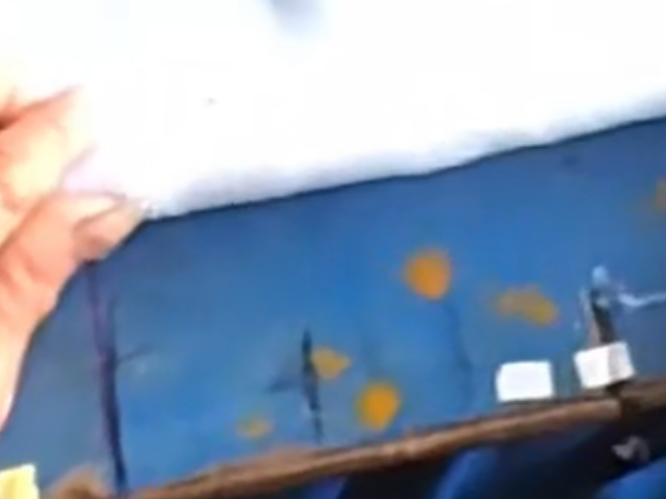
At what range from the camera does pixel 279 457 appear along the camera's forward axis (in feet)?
1.033

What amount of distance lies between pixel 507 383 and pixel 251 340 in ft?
0.194

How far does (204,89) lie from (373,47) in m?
0.041

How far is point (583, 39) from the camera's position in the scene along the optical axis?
320 millimetres

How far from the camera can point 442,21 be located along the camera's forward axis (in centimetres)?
32.5

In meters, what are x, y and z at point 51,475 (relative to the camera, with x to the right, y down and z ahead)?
(-0.063, 0.050, 0.315)

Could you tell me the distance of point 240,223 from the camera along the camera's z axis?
32.2 centimetres

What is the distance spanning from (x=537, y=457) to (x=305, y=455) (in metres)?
0.108

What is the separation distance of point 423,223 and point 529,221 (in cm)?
2.5

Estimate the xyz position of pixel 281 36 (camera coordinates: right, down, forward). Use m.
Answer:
(-0.012, -0.050, 0.326)

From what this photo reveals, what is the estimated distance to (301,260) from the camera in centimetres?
32.2

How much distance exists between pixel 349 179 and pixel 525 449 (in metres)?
0.122

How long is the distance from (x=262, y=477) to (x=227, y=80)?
0.090m

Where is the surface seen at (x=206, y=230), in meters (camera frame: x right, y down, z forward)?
(-0.029, -0.004, 0.322)

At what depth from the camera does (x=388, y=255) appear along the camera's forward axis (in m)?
0.321

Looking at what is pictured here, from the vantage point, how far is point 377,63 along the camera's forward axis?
32.2cm

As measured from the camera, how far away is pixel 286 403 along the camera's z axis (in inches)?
12.48

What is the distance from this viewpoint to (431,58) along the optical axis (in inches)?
12.66
